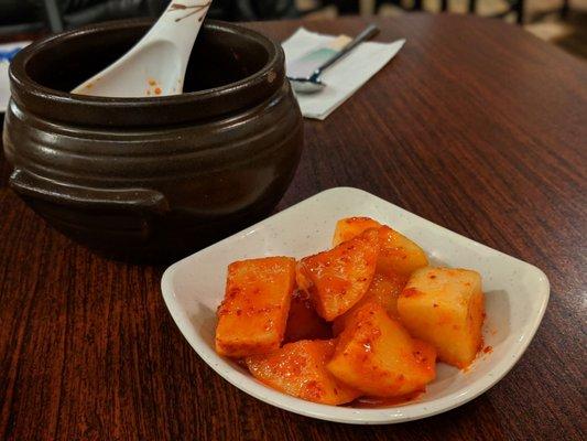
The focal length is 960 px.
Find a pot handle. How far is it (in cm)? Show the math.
Position in the image: (88, 194)
Edge pixels: (9, 182), (169, 206)
Size in pixels = √((169 - 9)² + (206 - 182)²) = 162 px
Real size ≈ 7.4 cm
Depth = focal length × real size / size in pixels = 960 × 7.4 / 162 = 43.9 cm
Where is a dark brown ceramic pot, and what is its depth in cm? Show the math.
Position in the image: (153, 142)
Edge pixels: (6, 144), (301, 138)
Size in pixels = √((301 - 6)² + (144 - 138)²) = 295 px
Real size ≈ 13.9 cm
Depth = focal length × real size / size in pixels = 960 × 13.9 / 295 = 45.2 cm
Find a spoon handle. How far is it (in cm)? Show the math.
Position in the image: (349, 47)
Edge pixels: (313, 75), (377, 27)
Size in pixels = √((377 - 313)² + (75 - 27)²) = 80 px
Real size ≈ 6.4 cm
Depth = focal length × real size / size in pixels = 960 × 6.4 / 80 = 76.8 cm
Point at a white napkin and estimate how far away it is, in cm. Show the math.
Position in the image: (338, 71)
Edge pixels: (296, 95), (404, 42)
Size in pixels = √((404 - 296)² + (95 - 42)²) = 120 px
Real size ≈ 8.8 cm
Depth = focal length × real size / size in pixels = 960 × 8.8 / 120 = 70.4 cm
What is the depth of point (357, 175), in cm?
56.2
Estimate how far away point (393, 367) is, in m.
0.39
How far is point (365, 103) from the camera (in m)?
0.66
